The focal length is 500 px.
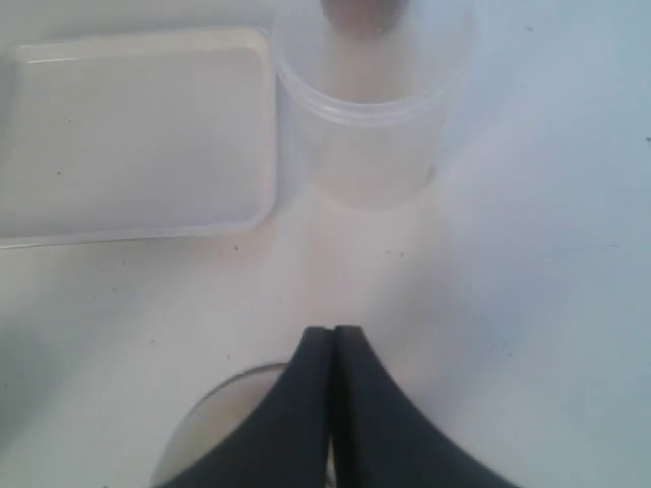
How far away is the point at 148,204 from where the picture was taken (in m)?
0.376

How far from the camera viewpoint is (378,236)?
352 millimetres

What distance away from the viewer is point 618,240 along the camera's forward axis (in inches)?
13.20

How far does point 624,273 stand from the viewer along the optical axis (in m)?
0.327

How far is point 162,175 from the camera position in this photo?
385mm

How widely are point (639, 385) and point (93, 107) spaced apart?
439 mm

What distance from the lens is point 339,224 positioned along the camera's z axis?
35.8 centimetres

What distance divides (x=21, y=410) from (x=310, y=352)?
12.46 inches

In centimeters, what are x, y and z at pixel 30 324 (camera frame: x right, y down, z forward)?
(-20.4, 7.2, 35.1)

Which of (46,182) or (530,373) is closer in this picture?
(530,373)

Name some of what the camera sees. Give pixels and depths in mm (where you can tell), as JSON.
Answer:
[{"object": "white tray", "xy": [138, 131], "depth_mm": 402}, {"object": "frosted plastic tub", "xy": [370, 113], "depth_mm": 237}, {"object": "cap", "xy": [219, 406]}]

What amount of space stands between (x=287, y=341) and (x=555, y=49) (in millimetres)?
303

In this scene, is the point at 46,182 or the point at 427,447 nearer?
the point at 427,447

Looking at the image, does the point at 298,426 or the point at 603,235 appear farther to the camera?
the point at 603,235

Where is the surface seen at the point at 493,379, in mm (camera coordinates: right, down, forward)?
(105, 98, 311)

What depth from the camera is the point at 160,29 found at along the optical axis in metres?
0.436

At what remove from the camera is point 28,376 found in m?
0.338

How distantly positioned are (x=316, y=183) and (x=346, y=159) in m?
0.088
